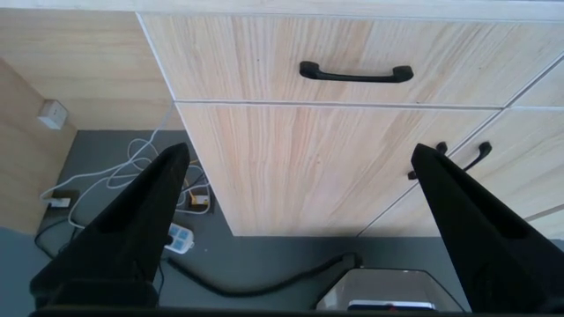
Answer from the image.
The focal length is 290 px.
> Which has the larger distance to the camera, the point at (x=220, y=117) or the point at (x=543, y=204)?
the point at (x=543, y=204)
> What's the difference between how far the point at (x=132, y=128) is and how far the point at (x=39, y=203) is from the camera? A rough figure will do.
16 cm
> Depth estimate for the point at (x=107, y=114), please. A rough figure will do.
109 cm
> Which is at a greater distance from the camera, the point at (x=282, y=262) or the point at (x=524, y=112)?
the point at (x=282, y=262)
> Give an estimate of the distance between the point at (x=282, y=262) and the point at (x=132, y=128). A rough figure will do.
78 cm
> Distance, the point at (x=524, y=112) to the point at (x=220, y=117)? A rough figure will do.
42 cm
